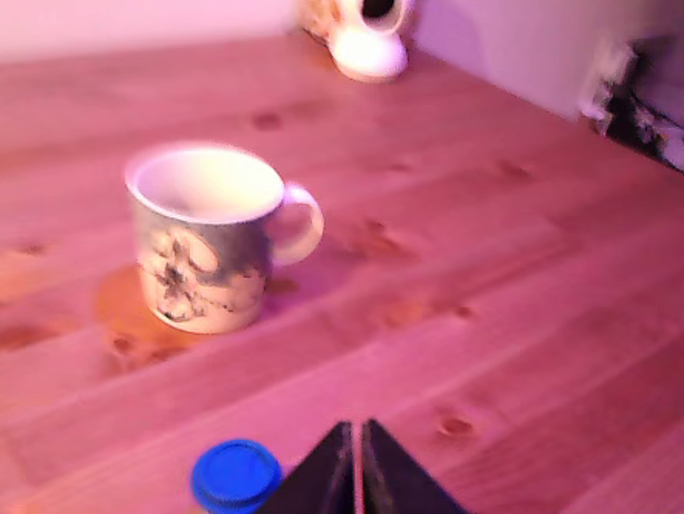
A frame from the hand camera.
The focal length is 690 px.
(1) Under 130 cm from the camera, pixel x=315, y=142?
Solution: yep
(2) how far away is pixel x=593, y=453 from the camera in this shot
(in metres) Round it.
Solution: 0.37
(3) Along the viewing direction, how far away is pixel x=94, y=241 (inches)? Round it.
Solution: 18
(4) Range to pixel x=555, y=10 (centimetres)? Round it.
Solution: 123
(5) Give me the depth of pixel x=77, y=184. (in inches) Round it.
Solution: 20
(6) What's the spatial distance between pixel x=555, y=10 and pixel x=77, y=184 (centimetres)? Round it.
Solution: 98
